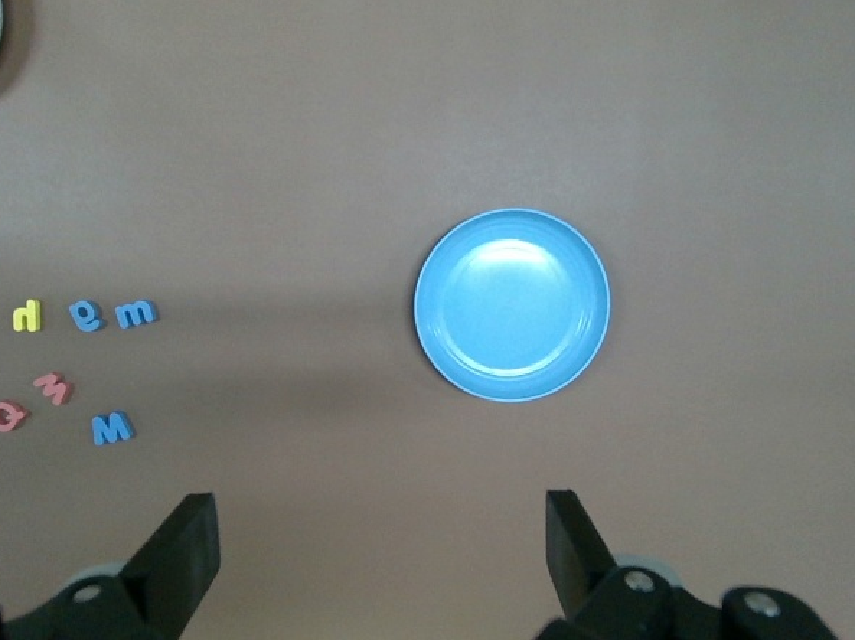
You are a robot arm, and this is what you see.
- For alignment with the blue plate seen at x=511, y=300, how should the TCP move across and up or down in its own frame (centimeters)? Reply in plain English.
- Shift 11.0 centimetres to the right and 0.6 centimetres up.
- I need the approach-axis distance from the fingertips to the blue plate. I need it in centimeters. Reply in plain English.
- Roughly 42.3 centimetres ahead of the tips.
